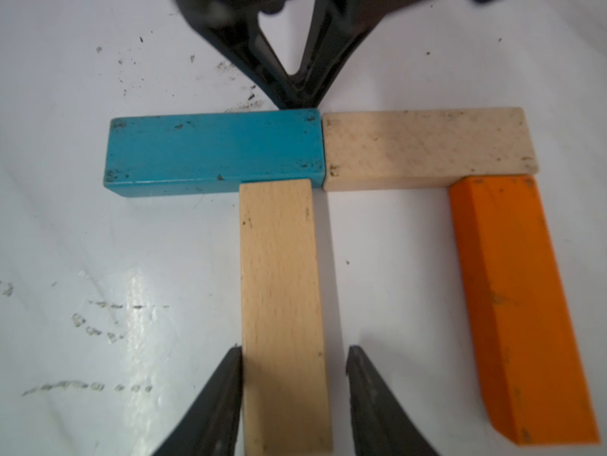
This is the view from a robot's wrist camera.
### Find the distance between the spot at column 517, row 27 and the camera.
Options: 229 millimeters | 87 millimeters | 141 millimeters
141 millimeters

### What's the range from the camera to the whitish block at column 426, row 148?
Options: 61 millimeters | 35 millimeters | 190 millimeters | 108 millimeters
108 millimeters

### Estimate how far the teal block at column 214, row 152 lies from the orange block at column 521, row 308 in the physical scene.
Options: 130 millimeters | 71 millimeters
130 millimeters

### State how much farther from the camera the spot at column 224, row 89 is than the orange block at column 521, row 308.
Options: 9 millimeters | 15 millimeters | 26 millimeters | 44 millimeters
26 millimeters

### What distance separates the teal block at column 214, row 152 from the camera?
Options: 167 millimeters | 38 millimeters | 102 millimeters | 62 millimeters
102 millimeters

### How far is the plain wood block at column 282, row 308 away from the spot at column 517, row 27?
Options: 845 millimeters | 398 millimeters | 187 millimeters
187 millimeters

